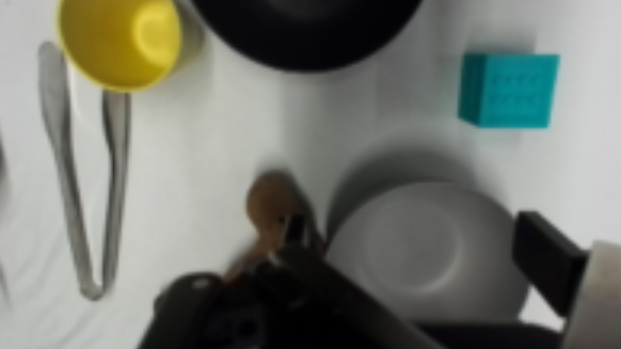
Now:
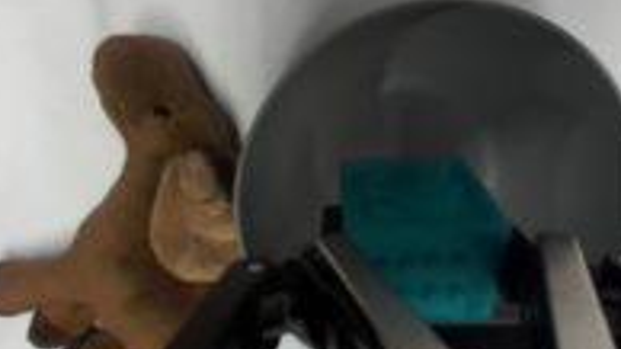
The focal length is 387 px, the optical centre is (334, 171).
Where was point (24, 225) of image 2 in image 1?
[178, 270]
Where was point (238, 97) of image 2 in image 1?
[314, 201]
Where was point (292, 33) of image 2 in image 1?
[348, 168]
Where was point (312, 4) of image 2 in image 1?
[359, 154]
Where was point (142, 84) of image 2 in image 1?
[274, 207]
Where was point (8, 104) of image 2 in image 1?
[179, 201]
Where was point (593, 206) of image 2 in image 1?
[510, 274]
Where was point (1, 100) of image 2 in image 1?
[176, 200]
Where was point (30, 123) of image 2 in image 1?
[191, 212]
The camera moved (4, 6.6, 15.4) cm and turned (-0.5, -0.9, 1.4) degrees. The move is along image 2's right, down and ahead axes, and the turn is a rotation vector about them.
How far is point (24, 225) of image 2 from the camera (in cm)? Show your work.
Match in image 1: (178, 270)
Lens distortion: small
With the camera's turn undone = (178, 270) rotated by (0.5, 0.9, -1.4) degrees = (188, 269)
Disparity in x = 188 - 24 = 164 px
Pixels from centre = 188 - 334 = -146 px
Depth = (focal length · move right - pixels from centre · move ahead) / disparity = (387 · 4 - (-146) · 15.4) / 164 = (1548 - (-2248.4)) / 164 = 3796.4 / 164 = 23.1 cm
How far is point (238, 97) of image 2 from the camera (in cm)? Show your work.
Match in image 1: (314, 201)
Lens distortion: small
With the camera's turn undone = (314, 201) rotated by (0.5, 0.9, -1.4) degrees = (321, 198)
Disparity in y = 198 - 97 = 101 px
Pixels from centre = 198 - 171 = 27 px
Depth = (focal length · move down - pixels from centre · move ahead) / disparity = (387 · 6.6 - 27 · 15.4) / 101 = (2554.2 - 415.8) / 101 = 2138.4 / 101 = 21.2 cm
